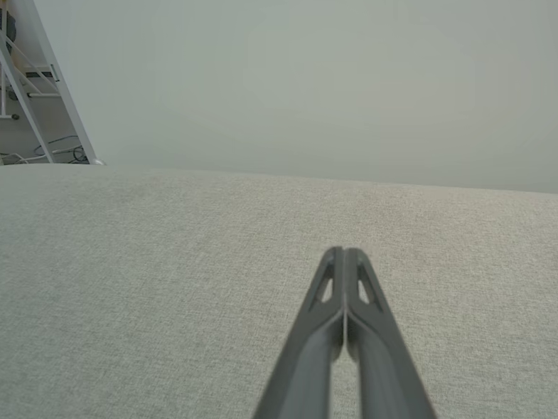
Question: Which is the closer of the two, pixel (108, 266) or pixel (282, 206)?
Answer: pixel (108, 266)

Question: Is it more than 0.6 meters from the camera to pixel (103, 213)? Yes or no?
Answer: no

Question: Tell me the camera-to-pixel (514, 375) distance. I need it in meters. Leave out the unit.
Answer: 0.203

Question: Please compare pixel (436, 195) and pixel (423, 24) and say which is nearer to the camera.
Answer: pixel (436, 195)

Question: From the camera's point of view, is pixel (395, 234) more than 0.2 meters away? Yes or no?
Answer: yes

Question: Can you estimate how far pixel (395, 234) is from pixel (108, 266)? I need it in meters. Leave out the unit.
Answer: 0.273

